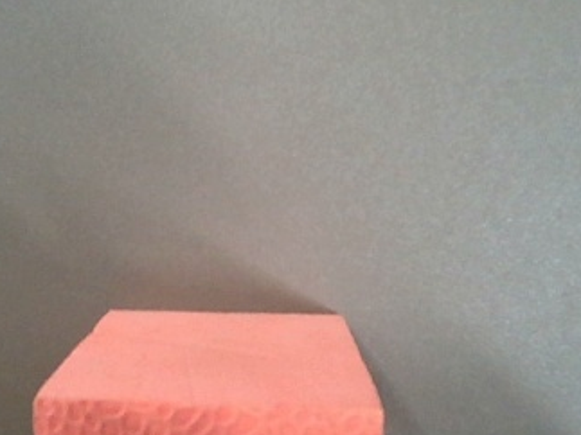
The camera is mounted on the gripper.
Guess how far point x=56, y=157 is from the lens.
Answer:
165mm
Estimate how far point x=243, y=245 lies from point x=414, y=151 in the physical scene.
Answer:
45mm
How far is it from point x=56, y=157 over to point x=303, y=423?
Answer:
93mm
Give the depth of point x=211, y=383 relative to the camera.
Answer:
120mm
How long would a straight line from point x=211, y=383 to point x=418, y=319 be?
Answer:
69mm
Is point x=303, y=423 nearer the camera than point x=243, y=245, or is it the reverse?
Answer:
point x=303, y=423
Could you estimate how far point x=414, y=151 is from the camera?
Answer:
168mm
